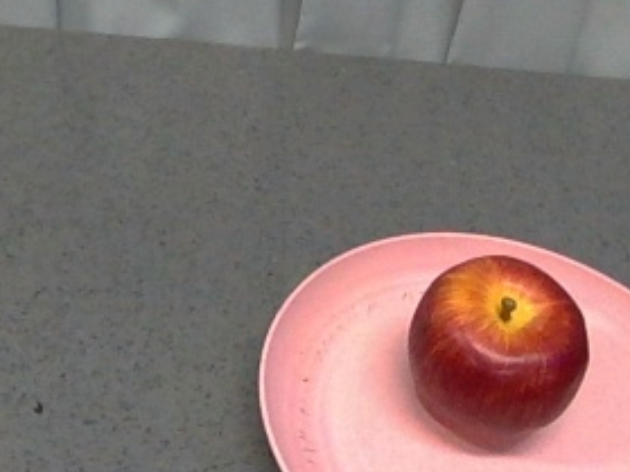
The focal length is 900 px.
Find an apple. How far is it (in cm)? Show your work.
Pixel: (500, 333)
Edge pixels: (430, 285), (560, 414)
Size in the image = √((560 - 430)² + (414 - 285)²) = 183 px
True size ≈ 7.8 cm
Distance = focal length × true size / size in the image = 900 × 7.8 / 183 = 38.4 cm
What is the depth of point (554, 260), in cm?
50.3
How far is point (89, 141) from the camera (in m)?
0.625
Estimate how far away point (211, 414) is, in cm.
43.5
